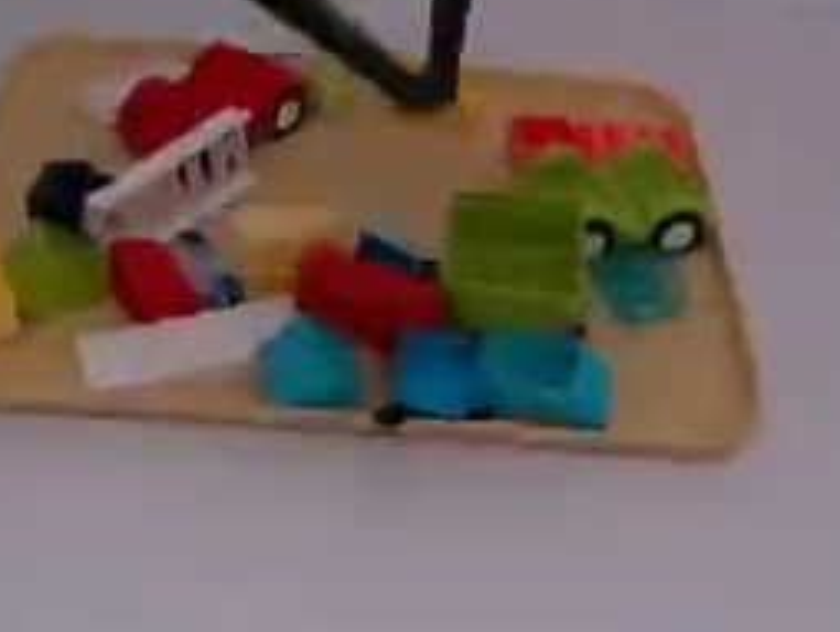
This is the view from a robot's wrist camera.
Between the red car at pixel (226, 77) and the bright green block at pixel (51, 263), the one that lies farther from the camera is the red car.
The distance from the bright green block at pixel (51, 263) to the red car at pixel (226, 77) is 15.7 centimeters.
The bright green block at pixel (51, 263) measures 4.3 centimeters across.
